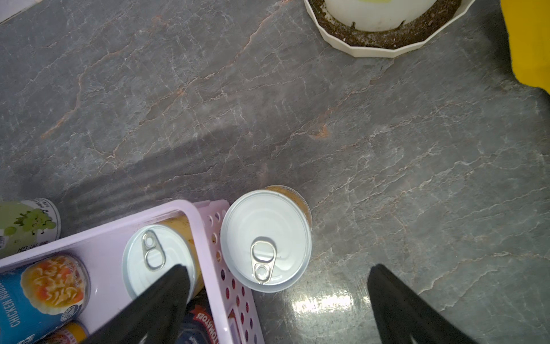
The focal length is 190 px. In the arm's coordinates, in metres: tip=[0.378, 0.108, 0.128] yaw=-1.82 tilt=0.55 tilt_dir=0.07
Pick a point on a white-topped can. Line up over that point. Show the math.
White-topped can: at (266, 226)
Going straight down, the gripper lands at: (290, 242)
Error right in the image ≈ -0.019 m
Error up in the image ≈ 0.010 m
Image right, in the arm's axes = (cos(yaw), sin(yaw)) = (cos(-1.82), sin(-1.82)) = (-0.247, -0.969)
Image up, in the arm's axes = (-sin(yaw), cos(yaw)) = (0.969, -0.247)
Move = error right × image right + error up × image up = -0.019 × (-0.247, -0.969) + 0.010 × (0.969, -0.247) = (0.014, 0.016) m
Target = tip + move = (0.378, 0.108) + (0.014, 0.016) = (0.392, 0.124) m
Distance to move = √(0.014² + 0.016²) = 0.021 m
Lined up before the move (within 0.02 m)? 0.021 ≥ 0.02, so no
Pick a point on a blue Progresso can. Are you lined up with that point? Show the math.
Blue Progresso can: at (62, 293)
Going straight down, the gripper lands at: (290, 242)
Error right in the image ≈ -0.274 m
Error up in the image ≈ -0.083 m
Image right, in the arm's axes = (cos(yaw), sin(yaw)) = (cos(-1.82), sin(-1.82)) = (-0.247, -0.969)
Image up, in the arm's axes = (-sin(yaw), cos(yaw)) = (0.969, -0.247)
Move = error right × image right + error up × image up = -0.274 × (-0.247, -0.969) + (-0.083) × (0.969, -0.247) = (-0.013, 0.286) m
Target = tip + move = (0.378, 0.108) + (-0.013, 0.286) = (0.365, 0.394) m
Distance to move = √((-0.013)² + 0.286²) = 0.286 m
Lined up (within 0.02 m)? 0.286 ≥ 0.02, so no
